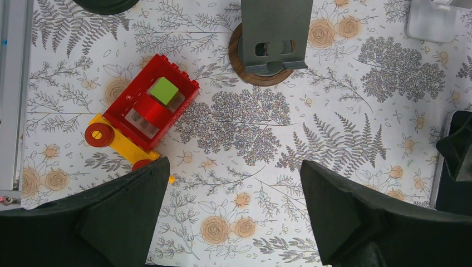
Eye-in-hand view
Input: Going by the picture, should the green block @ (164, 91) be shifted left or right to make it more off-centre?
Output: left
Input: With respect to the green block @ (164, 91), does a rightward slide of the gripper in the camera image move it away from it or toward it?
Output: away from it
